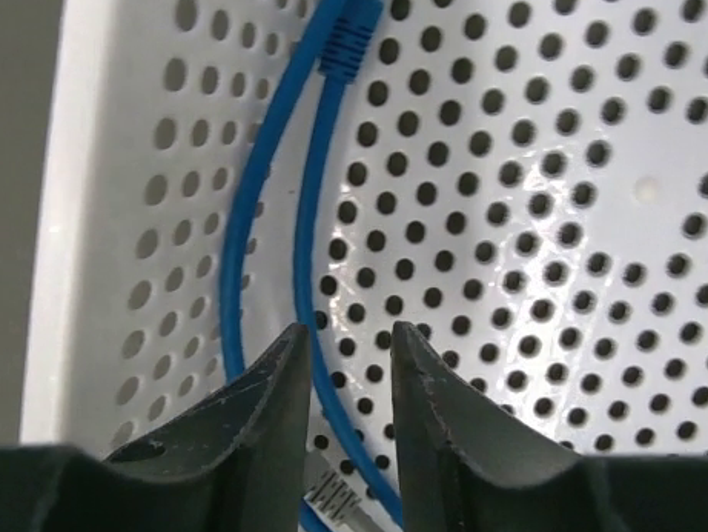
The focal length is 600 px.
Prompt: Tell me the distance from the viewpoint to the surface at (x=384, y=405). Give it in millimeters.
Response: 198 millimeters

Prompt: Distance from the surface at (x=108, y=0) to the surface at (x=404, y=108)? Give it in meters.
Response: 0.094 meters

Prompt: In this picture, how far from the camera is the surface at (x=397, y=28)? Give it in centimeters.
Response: 16.9 centimeters

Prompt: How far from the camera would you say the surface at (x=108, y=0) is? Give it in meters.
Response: 0.097 meters

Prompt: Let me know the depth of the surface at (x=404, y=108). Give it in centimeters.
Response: 17.4 centimeters

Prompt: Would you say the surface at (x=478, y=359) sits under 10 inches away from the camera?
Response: Yes

